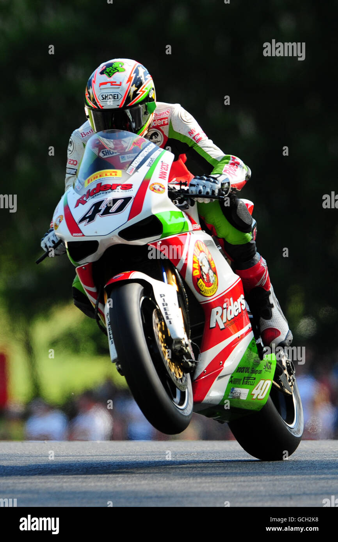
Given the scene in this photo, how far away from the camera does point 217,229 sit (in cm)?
929

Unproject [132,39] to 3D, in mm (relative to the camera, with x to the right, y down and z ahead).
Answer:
(-479, -3012, 23656)

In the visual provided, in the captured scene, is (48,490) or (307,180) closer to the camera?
(48,490)

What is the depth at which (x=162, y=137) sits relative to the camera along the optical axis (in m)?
9.42

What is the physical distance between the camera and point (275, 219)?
22203 millimetres

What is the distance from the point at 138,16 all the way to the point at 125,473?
15.9 m

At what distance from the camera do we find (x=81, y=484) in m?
7.66

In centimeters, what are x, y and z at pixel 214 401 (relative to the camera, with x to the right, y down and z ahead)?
(21, 62, 868)

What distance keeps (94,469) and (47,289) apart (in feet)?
45.6

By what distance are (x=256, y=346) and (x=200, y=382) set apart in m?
1.00

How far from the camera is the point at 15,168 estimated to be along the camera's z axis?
23672mm

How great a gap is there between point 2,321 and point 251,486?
54.0 ft

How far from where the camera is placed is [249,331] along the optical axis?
30.5 ft

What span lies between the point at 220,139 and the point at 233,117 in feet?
1.21

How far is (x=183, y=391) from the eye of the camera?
8031 mm

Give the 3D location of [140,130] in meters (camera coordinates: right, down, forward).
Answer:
(-0.14, -0.68, 8.81)

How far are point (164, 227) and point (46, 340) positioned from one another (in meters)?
16.0

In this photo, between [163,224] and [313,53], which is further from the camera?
[313,53]

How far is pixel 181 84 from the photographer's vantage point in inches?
920

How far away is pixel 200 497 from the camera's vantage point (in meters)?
6.60
